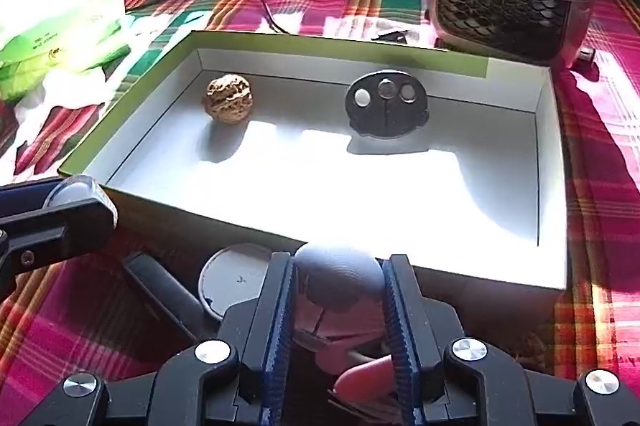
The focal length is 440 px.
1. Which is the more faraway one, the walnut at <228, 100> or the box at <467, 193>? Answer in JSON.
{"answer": "walnut"}
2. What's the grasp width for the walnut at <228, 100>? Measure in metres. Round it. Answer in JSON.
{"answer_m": 0.03}
